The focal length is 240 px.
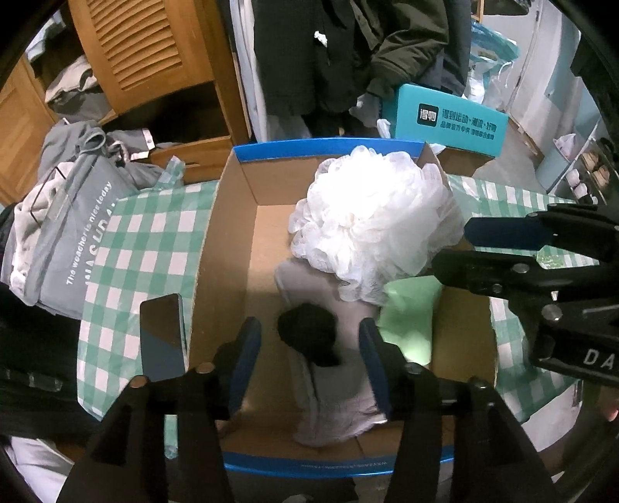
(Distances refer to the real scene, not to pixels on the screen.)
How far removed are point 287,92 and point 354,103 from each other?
17.1 cm

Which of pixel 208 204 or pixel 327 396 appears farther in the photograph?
pixel 208 204

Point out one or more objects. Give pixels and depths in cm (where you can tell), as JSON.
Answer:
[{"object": "grey sock", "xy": [333, 391], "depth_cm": 17.8}, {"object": "wooden cabinet", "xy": [147, 50]}, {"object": "phone", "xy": [161, 341], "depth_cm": 25.8}, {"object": "black sock", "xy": [310, 337], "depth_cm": 20.6}, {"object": "green checked tablecloth", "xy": [147, 248], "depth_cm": 32.1}, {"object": "green cloth", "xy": [410, 321]}]

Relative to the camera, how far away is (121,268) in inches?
11.99

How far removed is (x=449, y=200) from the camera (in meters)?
0.180

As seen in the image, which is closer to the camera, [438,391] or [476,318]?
[438,391]

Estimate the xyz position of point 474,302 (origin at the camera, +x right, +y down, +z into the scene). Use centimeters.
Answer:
(13.5, 3.4, 15.6)

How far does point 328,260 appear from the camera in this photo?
198 millimetres

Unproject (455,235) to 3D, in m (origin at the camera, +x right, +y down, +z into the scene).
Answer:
(0.124, -0.021, 0.172)

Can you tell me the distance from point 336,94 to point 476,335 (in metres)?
0.530

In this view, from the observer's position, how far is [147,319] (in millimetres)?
271

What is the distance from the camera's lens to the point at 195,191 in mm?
350

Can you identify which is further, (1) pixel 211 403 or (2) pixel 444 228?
(2) pixel 444 228

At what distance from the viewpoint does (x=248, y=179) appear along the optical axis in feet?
0.935

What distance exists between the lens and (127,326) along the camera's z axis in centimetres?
26.7

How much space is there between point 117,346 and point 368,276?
0.361 meters

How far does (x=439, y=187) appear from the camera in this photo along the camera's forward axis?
189mm

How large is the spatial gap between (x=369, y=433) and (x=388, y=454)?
6.4 cm
